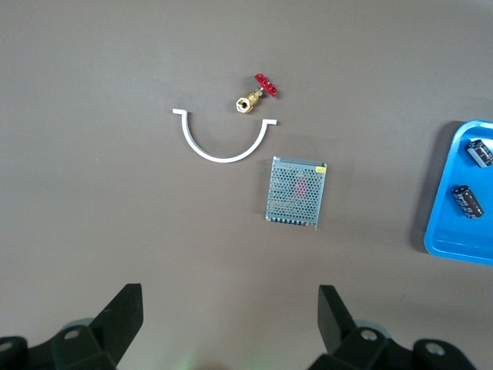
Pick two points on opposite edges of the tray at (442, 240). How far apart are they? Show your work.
Physical size ~ 25.2 cm
Edges: (458, 129), (458, 260)
Apparent size = 260 - 129 = 131 px
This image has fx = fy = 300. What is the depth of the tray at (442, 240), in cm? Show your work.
Distance = focal length * physical size / apparent size = 300 * 25.2 / 131 = 57.7 cm
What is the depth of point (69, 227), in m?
0.646
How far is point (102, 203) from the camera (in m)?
0.632
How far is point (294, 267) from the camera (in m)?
0.632
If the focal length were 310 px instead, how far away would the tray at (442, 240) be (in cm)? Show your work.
Distance = focal length * physical size / apparent size = 310 * 25.2 / 131 = 59.6 cm
